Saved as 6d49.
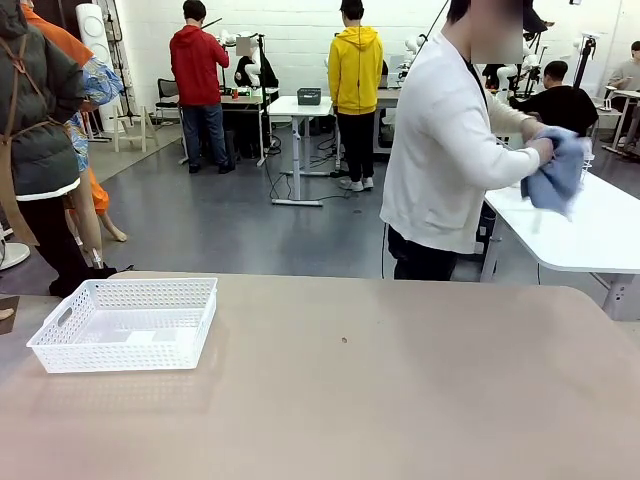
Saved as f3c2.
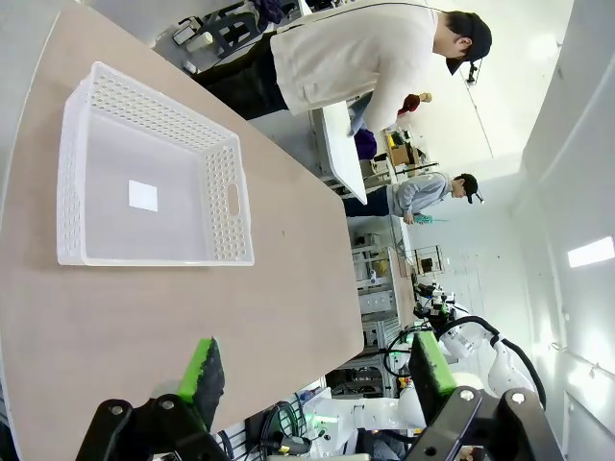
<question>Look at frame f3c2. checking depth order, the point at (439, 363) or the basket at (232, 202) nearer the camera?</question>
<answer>The point at (439, 363)</answer>
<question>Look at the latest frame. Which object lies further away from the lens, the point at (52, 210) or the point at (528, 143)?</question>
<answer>The point at (528, 143)</answer>
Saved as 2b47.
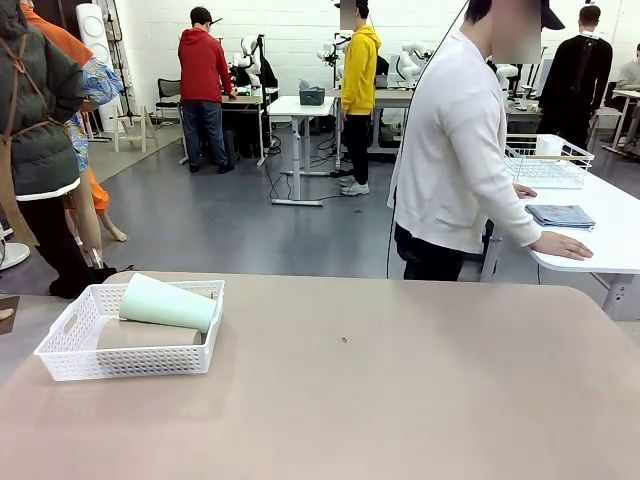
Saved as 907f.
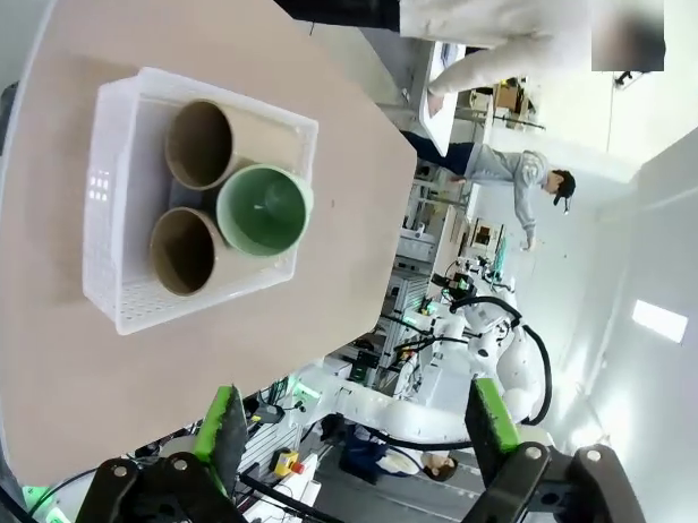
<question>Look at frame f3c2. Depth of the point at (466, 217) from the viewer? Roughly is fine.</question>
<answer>4.46 metres</answer>
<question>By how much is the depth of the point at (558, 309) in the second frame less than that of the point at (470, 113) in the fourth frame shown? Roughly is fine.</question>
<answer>0.84 metres</answer>
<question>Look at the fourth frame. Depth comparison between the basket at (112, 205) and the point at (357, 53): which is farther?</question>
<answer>The point at (357, 53)</answer>
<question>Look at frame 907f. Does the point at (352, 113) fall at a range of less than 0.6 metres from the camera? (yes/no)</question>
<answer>No</answer>
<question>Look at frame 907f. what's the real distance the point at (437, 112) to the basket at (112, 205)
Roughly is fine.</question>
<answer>1.38 metres</answer>
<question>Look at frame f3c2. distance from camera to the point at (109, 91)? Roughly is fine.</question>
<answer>0.33 metres</answer>
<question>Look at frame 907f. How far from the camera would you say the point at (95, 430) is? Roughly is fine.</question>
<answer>0.36 metres</answer>
